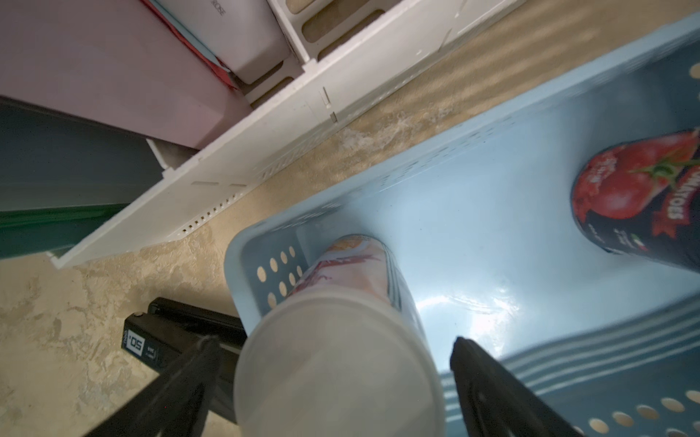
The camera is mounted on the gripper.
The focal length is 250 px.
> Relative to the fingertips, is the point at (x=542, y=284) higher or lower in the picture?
The point at (x=542, y=284) is higher in the picture.
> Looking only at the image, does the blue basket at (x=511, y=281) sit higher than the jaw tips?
Yes.
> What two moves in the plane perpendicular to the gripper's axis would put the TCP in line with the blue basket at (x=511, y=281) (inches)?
Aligning the claw with the blue basket at (x=511, y=281) in the tool frame takes 4.9 inches right and 1.3 inches down.
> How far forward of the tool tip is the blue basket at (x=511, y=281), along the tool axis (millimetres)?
The along-axis distance from the fingertips to the blue basket at (x=511, y=281) works out to 74 millimetres.
